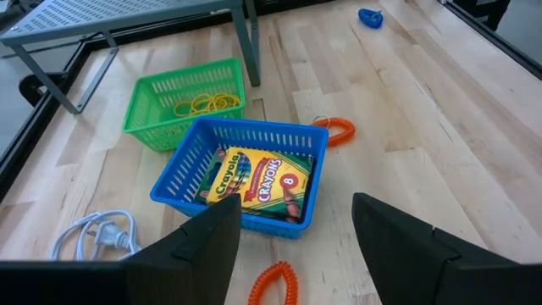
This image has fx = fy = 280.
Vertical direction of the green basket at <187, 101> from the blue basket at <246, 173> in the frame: up
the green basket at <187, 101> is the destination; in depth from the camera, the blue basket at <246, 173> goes farther
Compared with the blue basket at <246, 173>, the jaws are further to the right in the image.
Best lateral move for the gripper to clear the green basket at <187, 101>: right.
